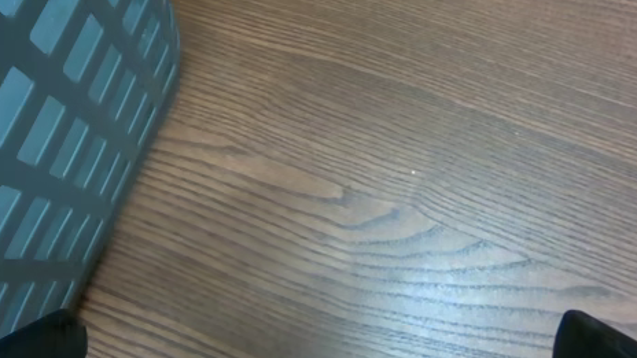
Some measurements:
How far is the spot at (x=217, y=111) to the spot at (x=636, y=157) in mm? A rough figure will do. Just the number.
303
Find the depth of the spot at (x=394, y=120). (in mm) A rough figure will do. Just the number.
323
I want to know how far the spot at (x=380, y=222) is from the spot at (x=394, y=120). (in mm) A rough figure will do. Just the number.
76
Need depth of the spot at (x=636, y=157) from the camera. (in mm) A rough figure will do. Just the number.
321
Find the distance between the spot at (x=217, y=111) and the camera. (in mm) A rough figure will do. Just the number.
321
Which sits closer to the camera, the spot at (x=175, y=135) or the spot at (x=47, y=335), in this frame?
spot at (x=47, y=335)
